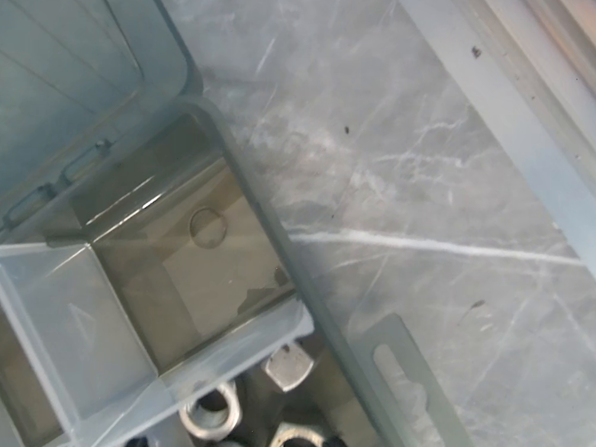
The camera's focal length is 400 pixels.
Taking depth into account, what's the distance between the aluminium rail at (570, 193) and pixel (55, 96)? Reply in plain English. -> Around 20.6 cm.
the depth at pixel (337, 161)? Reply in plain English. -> I'd estimate 15.5 cm.
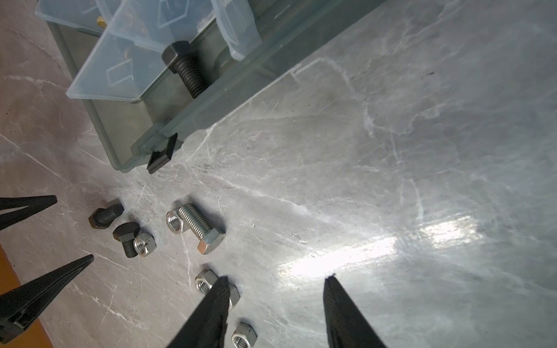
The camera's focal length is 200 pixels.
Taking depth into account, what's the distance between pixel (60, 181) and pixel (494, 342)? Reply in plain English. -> Around 54.1 cm.
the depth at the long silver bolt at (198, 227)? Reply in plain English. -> I'd estimate 19.9 cm.
